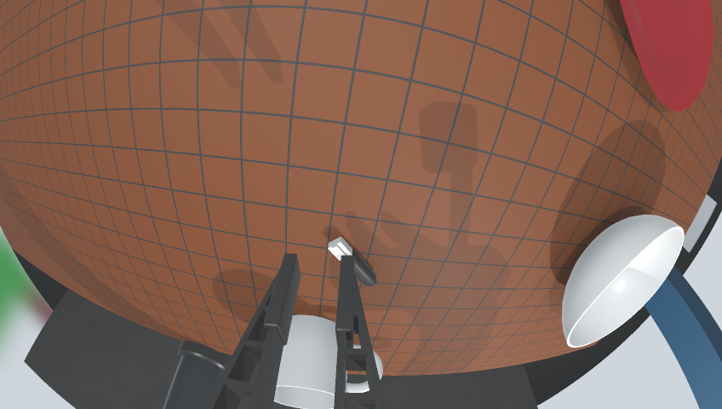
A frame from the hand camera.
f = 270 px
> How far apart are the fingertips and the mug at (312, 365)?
15.1 cm
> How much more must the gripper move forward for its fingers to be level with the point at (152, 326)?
7.0 cm
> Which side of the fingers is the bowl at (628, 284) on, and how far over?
right: 36.2 cm
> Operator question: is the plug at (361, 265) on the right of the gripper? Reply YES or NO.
YES
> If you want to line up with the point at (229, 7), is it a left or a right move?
left
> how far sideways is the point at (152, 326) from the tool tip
left: 30.7 cm
